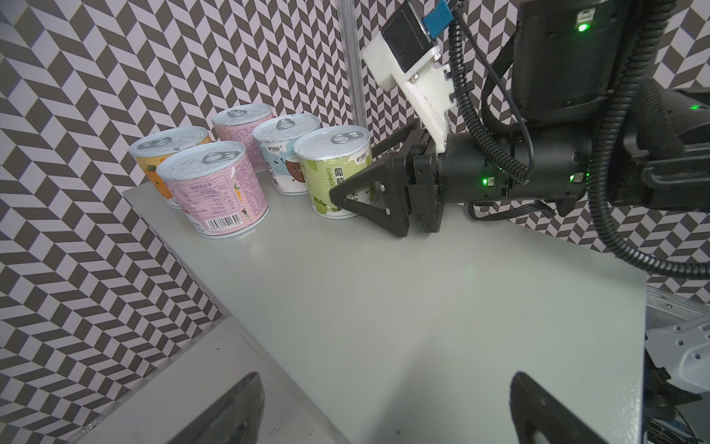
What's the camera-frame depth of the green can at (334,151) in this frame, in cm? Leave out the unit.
22.9

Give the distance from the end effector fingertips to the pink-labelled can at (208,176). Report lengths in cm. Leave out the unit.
21.7

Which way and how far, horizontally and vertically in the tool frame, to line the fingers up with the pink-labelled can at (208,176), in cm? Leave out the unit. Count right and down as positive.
-14.8, -4.0

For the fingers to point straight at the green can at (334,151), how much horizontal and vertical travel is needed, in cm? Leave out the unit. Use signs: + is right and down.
-4.1, -5.5

